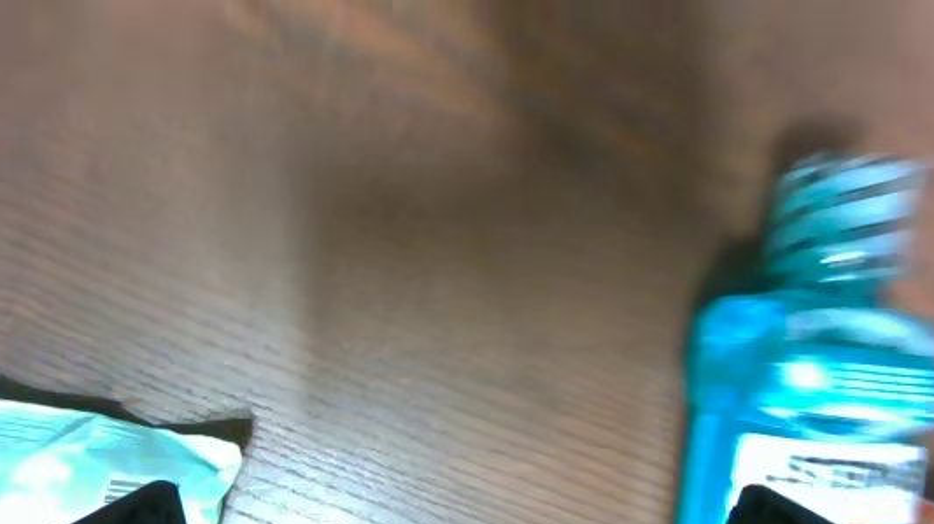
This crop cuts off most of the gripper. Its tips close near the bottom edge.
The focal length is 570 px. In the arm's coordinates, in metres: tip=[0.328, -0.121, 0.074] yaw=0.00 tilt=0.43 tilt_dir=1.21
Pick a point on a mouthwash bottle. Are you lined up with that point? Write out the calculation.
Mouthwash bottle: at (817, 367)
Where the gripper would land: (405, 408)
Offset right in the picture ≈ 0.114 m
Offset up in the picture ≈ 0.016 m
Picture right, in the arm's axes = (cos(yaw), sin(yaw)) = (cos(0.00), sin(0.00)) = (1.000, 0.000)
Picture up, in the arm's axes = (-sin(yaw), cos(yaw)) = (0.000, 1.000)
Move = offset right * picture right + offset up * picture up = 0.114 * (1.000, 0.000) + 0.016 * (0.000, 1.000) = (0.114, 0.016) m
Target = tip + move = (0.328, -0.121) + (0.114, 0.016) = (0.442, -0.105) m
Length of the move = sqrt(0.114^2 + 0.016^2) = 0.115 m
Lined up (within 0.02 m)? 0.115 >= 0.02, so no
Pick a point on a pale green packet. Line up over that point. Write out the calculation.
Pale green packet: at (14, 467)
Where the gripper would land: (405, 408)
Offset right in the picture ≈ -0.102 m
Offset up in the picture ≈ -0.010 m
Picture right, in the arm's axes = (cos(yaw), sin(yaw)) = (cos(0.00), sin(0.00)) = (1.000, 0.000)
Picture up, in the arm's axes = (-sin(yaw), cos(yaw)) = (0.000, 1.000)
Move = offset right * picture right + offset up * picture up = -0.102 * (1.000, 0.000) + (-0.010) * (0.000, 1.000) = (-0.102, -0.010) m
Target = tip + move = (0.328, -0.121) + (-0.102, -0.010) = (0.226, -0.131) m
Length of the move = sqrt((-0.102)^2 + (-0.010)^2) = 0.102 m
Already lined up (within 0.02 m)? 0.102 >= 0.02, so no
